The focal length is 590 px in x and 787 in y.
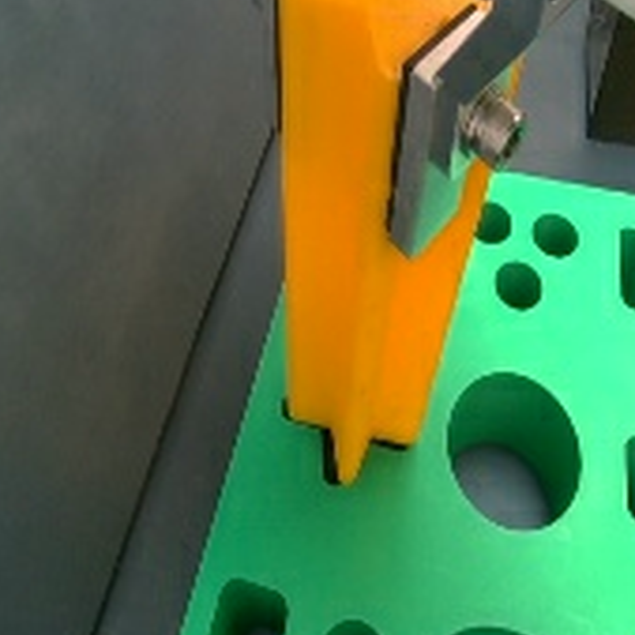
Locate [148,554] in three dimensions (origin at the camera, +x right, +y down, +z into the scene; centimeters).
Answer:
(-8.0, 8.4, 28.4)

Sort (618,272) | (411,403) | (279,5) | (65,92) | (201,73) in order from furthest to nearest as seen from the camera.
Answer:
1. (201,73)
2. (65,92)
3. (618,272)
4. (411,403)
5. (279,5)

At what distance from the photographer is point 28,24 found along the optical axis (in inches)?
11.61

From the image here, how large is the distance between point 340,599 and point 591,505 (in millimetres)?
100

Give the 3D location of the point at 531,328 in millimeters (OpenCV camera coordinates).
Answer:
(96, 4, 264)

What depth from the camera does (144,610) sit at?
27.3cm

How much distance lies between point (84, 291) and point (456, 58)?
0.754ft

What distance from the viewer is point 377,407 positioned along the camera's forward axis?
0.204 m

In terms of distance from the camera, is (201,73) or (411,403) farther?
(201,73)

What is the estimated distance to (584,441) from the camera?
239 mm

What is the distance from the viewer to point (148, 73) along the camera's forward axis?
0.340 meters

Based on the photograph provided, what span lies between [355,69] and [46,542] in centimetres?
21.6

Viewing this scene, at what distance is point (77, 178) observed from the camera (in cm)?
29.9

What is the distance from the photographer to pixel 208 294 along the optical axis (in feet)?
1.124

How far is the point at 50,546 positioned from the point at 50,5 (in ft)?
0.677

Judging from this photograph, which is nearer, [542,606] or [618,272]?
[542,606]

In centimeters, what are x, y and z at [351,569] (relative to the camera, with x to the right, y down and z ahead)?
(1.3, 7.1, 22.4)

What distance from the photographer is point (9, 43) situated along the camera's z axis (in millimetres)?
286

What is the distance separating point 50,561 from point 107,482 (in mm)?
35

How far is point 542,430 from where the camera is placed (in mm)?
264

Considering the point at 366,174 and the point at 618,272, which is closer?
the point at 366,174

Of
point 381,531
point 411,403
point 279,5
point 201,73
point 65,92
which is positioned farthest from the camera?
point 201,73
